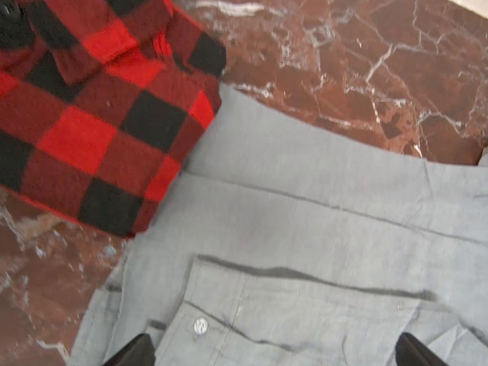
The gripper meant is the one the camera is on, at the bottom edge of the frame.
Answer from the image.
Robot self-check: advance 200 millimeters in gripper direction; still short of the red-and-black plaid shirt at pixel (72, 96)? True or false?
false

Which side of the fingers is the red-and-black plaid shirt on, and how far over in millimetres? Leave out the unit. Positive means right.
-150

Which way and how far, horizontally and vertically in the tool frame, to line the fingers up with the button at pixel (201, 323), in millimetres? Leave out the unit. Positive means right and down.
(-66, 103)

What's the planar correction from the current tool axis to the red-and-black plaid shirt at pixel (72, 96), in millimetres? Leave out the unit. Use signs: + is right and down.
(-150, -75)

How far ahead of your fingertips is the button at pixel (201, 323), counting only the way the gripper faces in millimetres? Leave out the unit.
99

